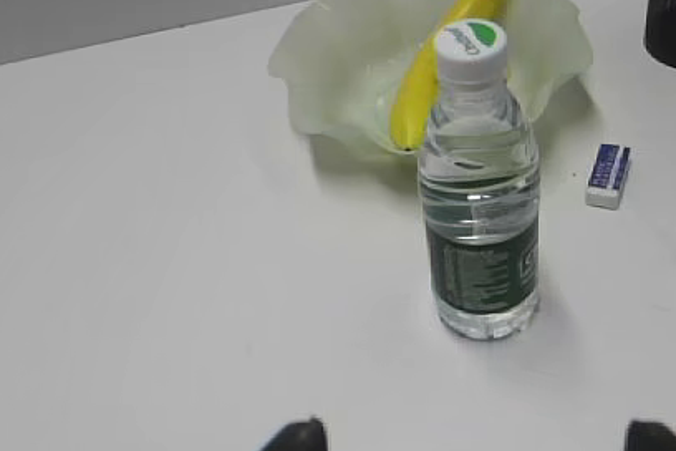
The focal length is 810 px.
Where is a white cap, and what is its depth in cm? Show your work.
Pixel: (471, 45)
Endpoints: (436, 51), (506, 51)
Size in the image = 506 - 436 = 70 px
Actual size ≈ 2.8 cm
Distance from the camera = focal length × actual size / size in the image = 810 × 2.8 / 70 = 32.4 cm
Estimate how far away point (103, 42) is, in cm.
67.4
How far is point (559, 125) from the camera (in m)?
0.566
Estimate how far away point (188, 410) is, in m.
0.427
